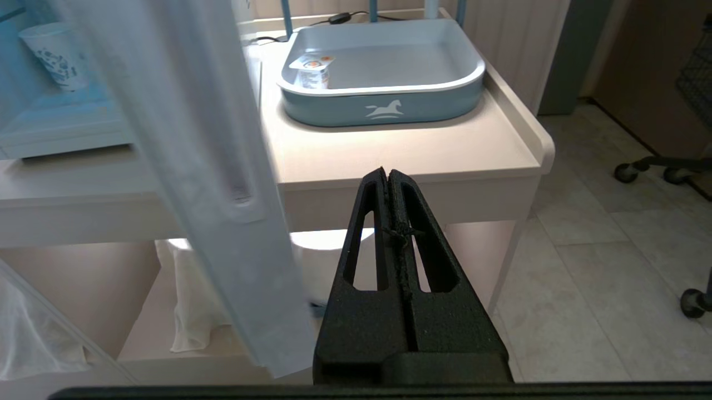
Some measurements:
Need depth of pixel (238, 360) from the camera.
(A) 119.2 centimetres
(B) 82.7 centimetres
(B) 82.7 centimetres
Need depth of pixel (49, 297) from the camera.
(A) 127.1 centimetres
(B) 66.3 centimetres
(B) 66.3 centimetres
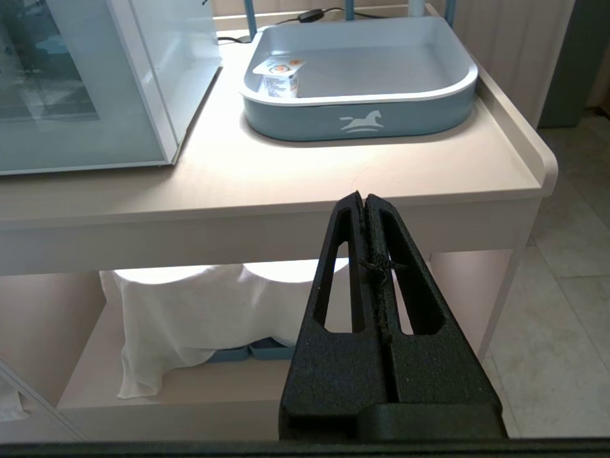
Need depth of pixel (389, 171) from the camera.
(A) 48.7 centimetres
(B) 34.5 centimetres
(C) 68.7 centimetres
(A) 48.7 centimetres
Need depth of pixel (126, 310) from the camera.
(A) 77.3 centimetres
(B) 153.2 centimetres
(A) 77.3 centimetres
